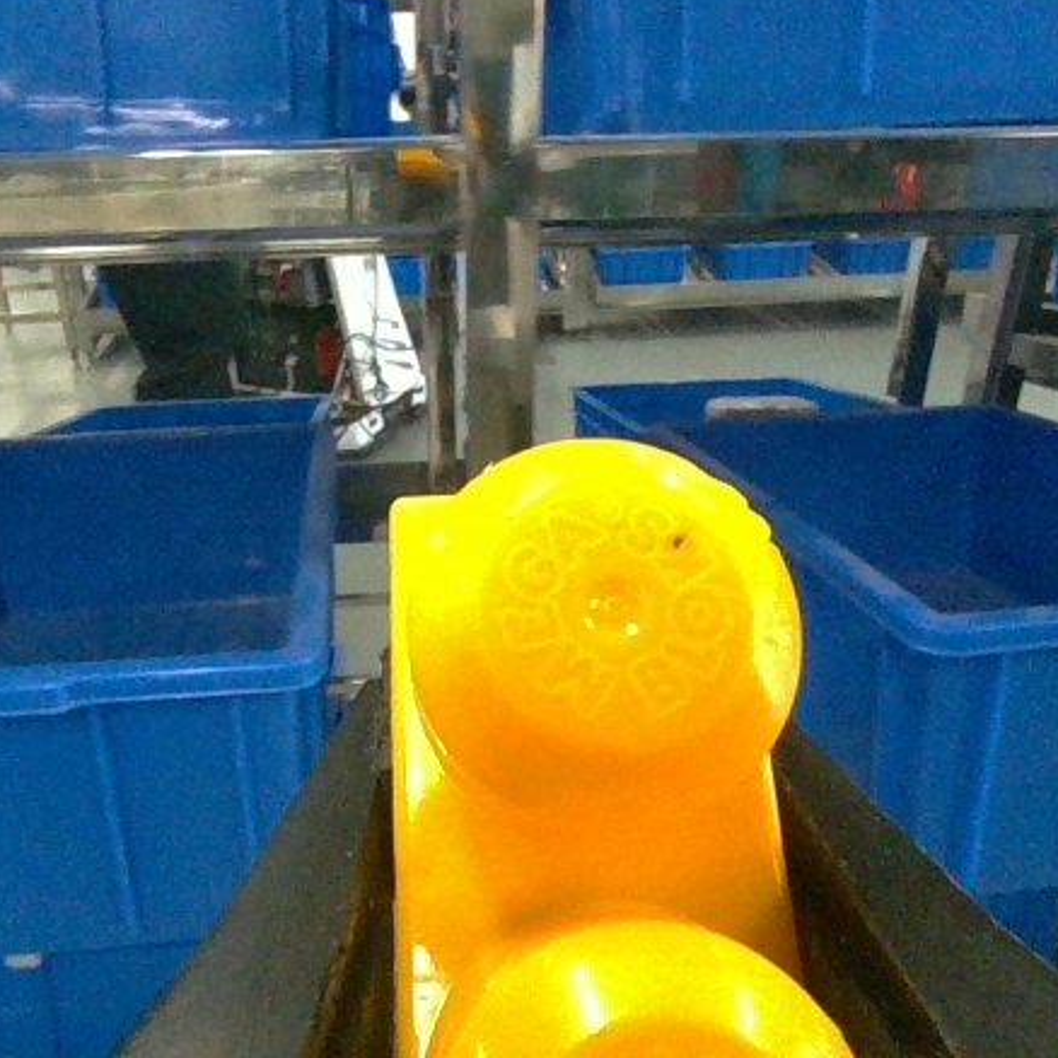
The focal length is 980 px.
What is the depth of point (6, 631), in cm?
90.5
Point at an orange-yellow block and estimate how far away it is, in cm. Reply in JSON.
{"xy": [602, 699], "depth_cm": 6.5}
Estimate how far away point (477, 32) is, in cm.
46.0
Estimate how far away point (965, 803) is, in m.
0.49
